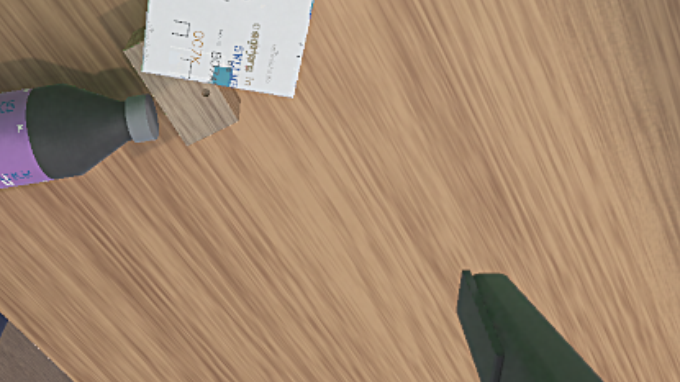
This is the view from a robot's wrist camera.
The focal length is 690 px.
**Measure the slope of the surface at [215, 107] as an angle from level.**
1°

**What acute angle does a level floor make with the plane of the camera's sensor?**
31°

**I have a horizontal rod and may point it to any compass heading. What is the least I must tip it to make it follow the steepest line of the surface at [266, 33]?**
0°

